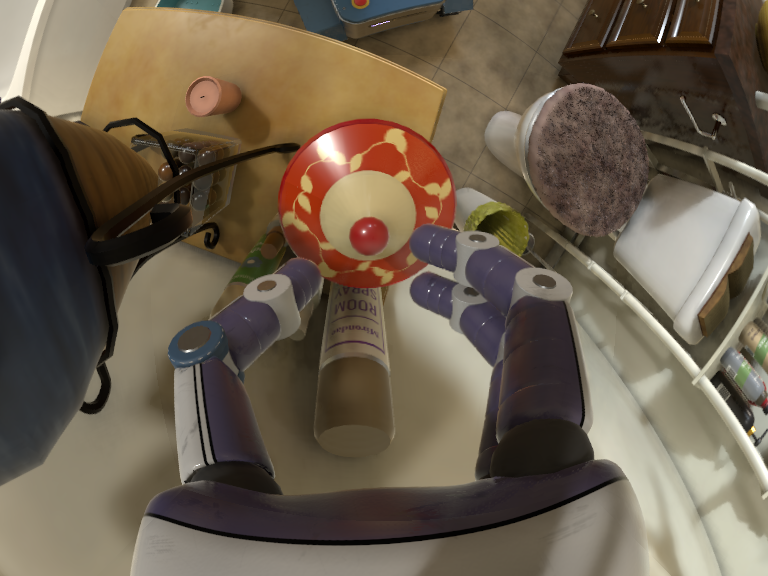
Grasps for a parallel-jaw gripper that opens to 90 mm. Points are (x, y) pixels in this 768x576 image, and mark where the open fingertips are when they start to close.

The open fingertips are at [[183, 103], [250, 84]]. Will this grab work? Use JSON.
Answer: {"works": true}

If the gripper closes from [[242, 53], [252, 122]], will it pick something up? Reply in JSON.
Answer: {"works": false, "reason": "misses"}

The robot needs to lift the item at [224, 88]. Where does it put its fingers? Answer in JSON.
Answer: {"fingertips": [[210, 125], [221, 69]]}

